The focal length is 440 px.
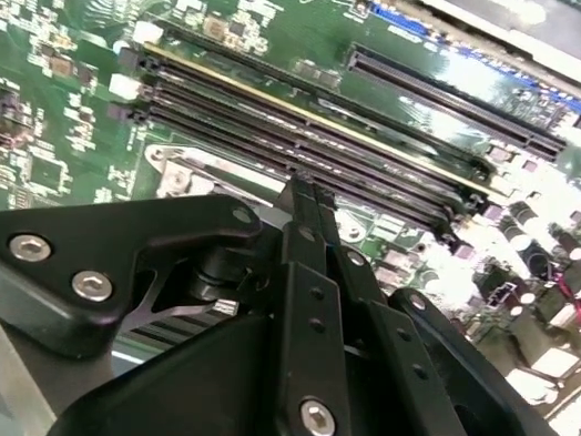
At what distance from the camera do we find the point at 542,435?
3.39 inches

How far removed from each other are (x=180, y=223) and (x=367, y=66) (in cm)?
9.8

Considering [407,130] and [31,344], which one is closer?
[31,344]

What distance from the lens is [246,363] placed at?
7.4 centimetres

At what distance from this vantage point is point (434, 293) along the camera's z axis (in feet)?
0.710

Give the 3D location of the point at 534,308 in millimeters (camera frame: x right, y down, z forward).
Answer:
(119, 44, 216)

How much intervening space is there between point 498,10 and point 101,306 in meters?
0.098

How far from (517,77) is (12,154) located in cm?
21.0

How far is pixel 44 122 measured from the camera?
7.18 inches

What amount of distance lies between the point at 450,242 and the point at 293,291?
4.76 inches

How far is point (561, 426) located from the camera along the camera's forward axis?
0.655 ft

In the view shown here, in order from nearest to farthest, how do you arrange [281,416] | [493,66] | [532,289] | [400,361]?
[281,416] < [400,361] < [493,66] < [532,289]

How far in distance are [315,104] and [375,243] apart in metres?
0.080

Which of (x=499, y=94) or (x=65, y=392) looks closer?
(x=65, y=392)

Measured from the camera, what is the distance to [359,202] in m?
0.191

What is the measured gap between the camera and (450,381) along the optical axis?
0.101m

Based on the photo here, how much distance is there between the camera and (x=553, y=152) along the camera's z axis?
0.173 meters

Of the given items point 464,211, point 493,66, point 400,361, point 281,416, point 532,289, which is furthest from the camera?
point 532,289

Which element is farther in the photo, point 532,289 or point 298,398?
point 532,289

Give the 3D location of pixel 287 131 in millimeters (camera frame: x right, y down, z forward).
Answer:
(-1, -35, 179)

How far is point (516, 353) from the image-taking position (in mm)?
211

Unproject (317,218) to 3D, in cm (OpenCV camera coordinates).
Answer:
(0.8, 0.0, 13.5)
